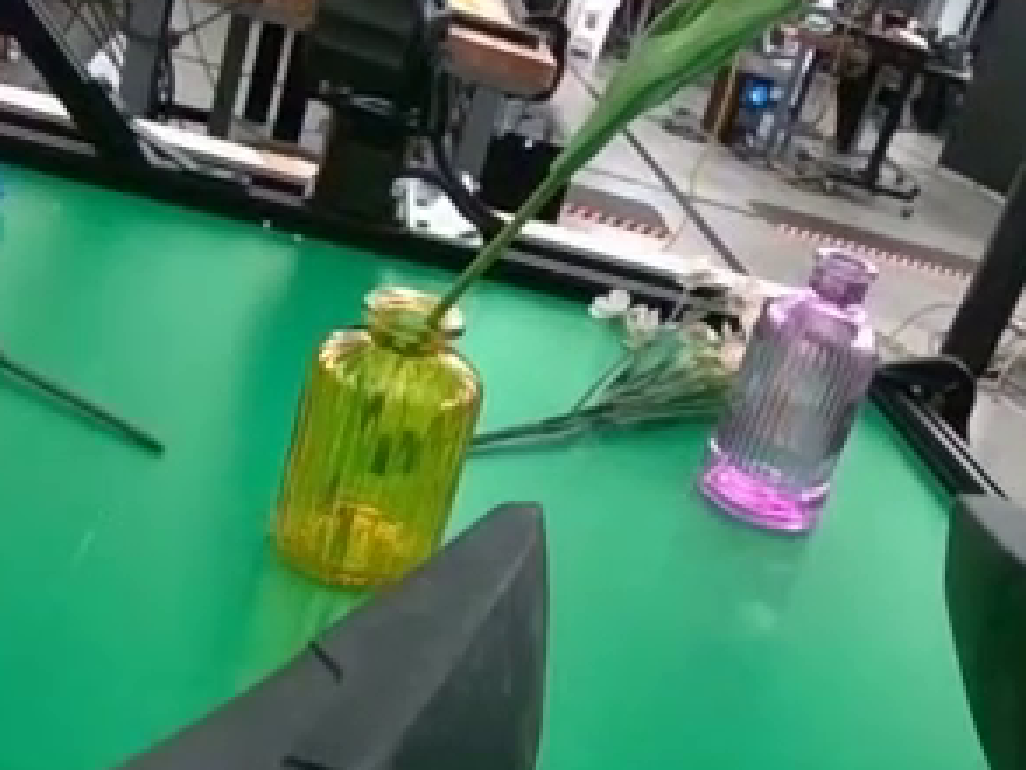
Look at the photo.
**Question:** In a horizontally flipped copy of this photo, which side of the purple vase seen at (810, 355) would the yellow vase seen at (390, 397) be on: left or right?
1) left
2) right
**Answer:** 2

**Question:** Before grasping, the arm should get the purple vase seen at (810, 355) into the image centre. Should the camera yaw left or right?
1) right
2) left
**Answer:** 1

